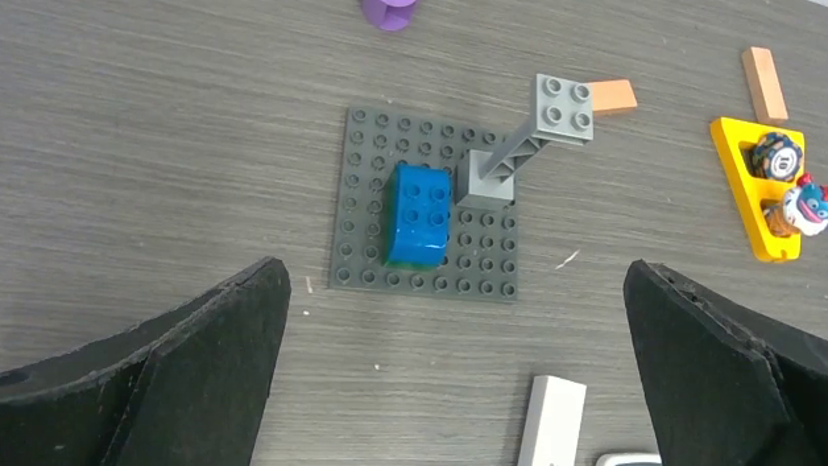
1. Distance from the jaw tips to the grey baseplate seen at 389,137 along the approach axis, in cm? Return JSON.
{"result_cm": 21.3}
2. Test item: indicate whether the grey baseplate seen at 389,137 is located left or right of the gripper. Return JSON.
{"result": "left"}
